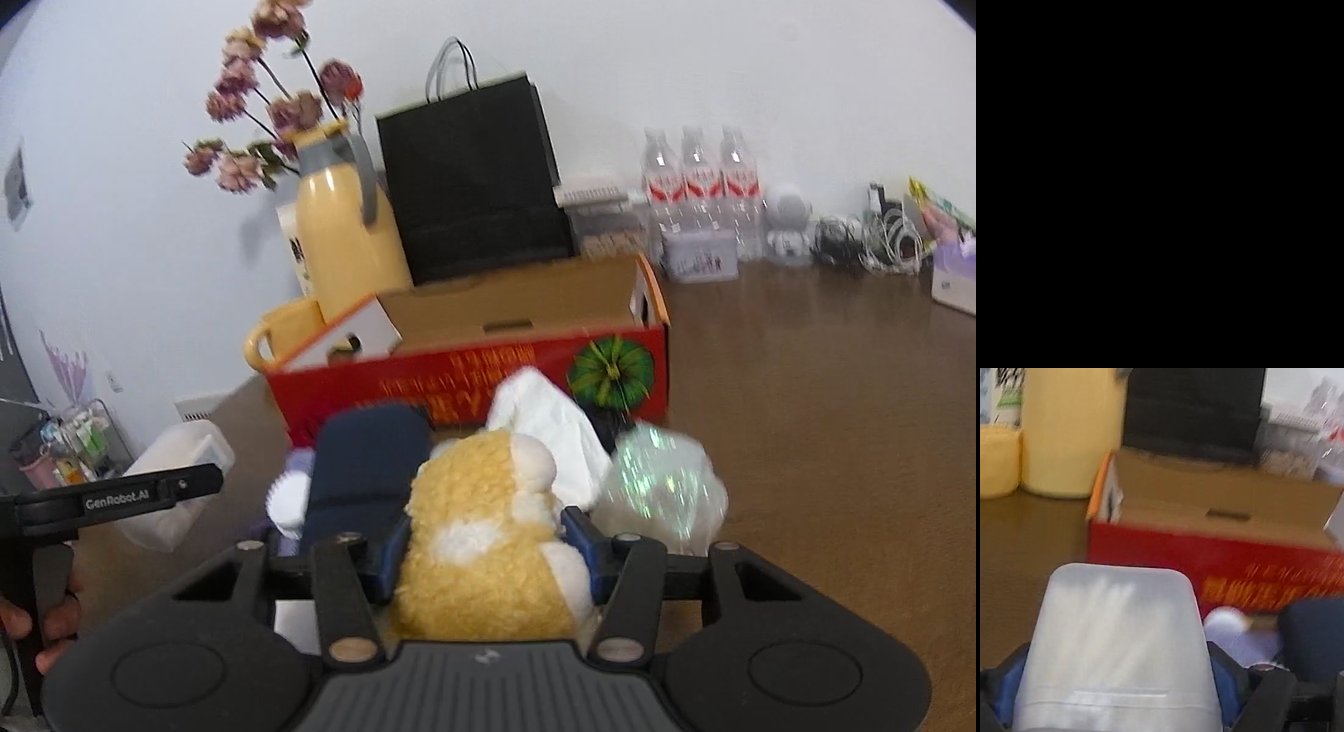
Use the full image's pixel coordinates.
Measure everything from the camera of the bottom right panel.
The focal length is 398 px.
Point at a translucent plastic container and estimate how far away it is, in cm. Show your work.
Location: (1117, 650)
Edge pixels: (1026, 663), (1211, 670)
Apparent span = sqrt((1211 - 1026)**2 + (670 - 663)**2) = 185 px
Real span ~ 5.5 cm
Distance from the camera = focal length * real span / apparent span = 398 * 5.5 / 185 = 11.8 cm
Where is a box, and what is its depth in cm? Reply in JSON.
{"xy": [1260, 564], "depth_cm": 28.3}
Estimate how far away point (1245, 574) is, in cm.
28.8
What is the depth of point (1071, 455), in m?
0.491
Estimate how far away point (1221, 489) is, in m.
0.493
